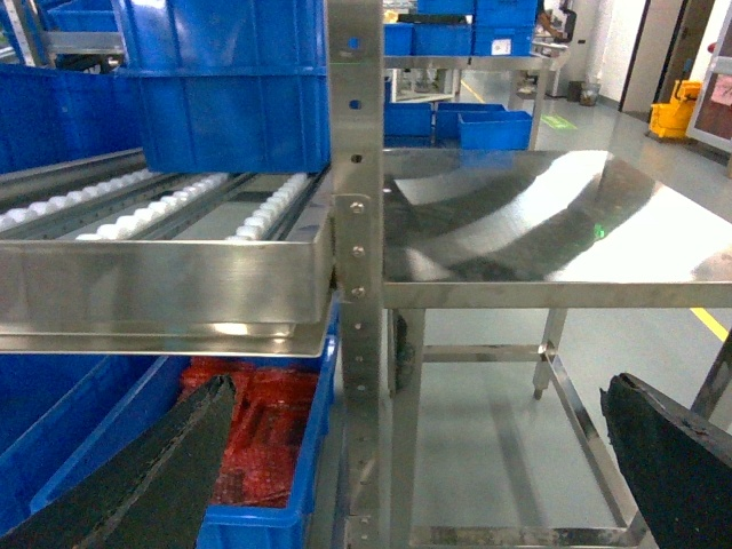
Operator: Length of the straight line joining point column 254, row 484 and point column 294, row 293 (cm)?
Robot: 49.0
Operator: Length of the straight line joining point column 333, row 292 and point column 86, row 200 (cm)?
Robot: 41.2
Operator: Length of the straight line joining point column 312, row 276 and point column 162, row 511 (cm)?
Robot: 28.0
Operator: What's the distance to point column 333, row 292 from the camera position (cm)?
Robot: 50.0
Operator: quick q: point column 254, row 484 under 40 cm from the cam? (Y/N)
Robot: N.
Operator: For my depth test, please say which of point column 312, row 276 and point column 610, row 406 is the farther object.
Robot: point column 312, row 276
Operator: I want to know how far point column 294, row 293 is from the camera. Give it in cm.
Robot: 35.1
